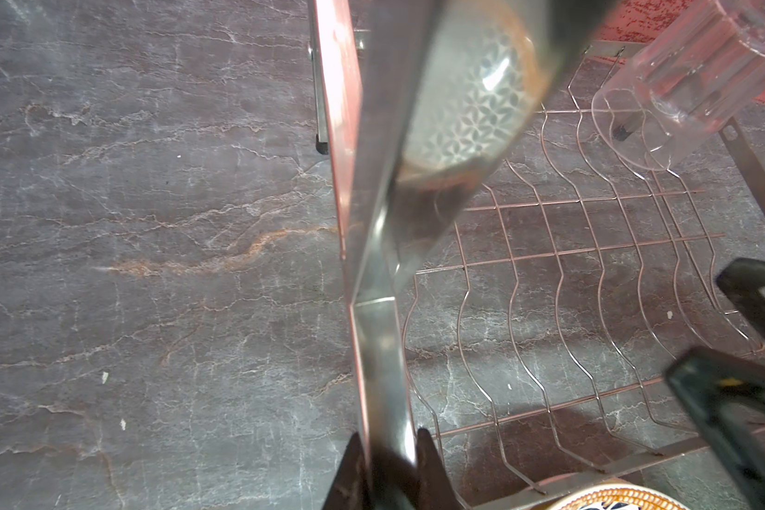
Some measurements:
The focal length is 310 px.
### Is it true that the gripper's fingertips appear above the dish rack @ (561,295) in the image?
no

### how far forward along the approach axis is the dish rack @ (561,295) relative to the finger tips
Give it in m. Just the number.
0.162

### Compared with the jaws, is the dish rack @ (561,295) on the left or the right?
right

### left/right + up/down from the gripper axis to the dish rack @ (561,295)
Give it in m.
right 0.147, down 0.048

